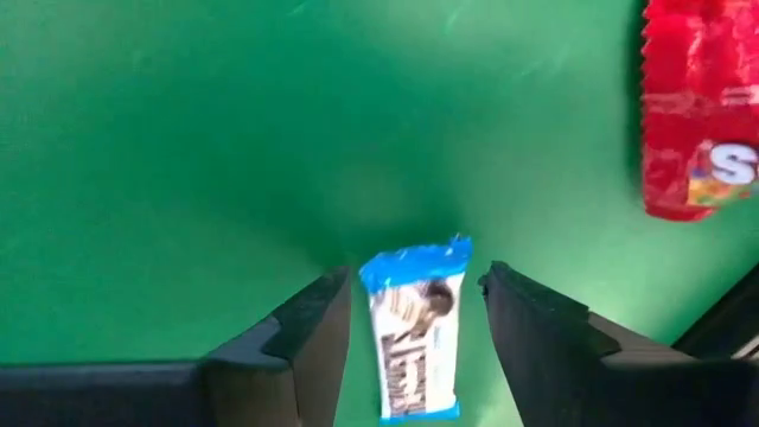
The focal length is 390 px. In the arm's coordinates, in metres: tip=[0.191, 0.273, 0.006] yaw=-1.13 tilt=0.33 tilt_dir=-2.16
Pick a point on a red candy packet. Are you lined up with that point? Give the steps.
Red candy packet: at (702, 31)
Going straight down, the gripper lands at: (420, 274)
Offset right in the picture ≈ 0.061 m
Offset up in the picture ≈ 0.062 m
Picture right, in the arm's axes = (cos(yaw), sin(yaw)) = (cos(-1.13), sin(-1.13)) = (0.427, -0.904)
Picture up, in the arm's axes = (-sin(yaw), cos(yaw)) = (0.904, 0.427)
Move = offset right × picture right + offset up × picture up = 0.061 × (0.427, -0.904) + 0.062 × (0.904, 0.427) = (0.082, -0.029) m
New position = tip + move = (0.191, 0.273) + (0.082, -0.029) = (0.273, 0.244) m
Distance to move = √(0.082² + (-0.029)²) = 0.087 m
Lined up (within 0.02 m)? 0.087 ≥ 0.02, so no
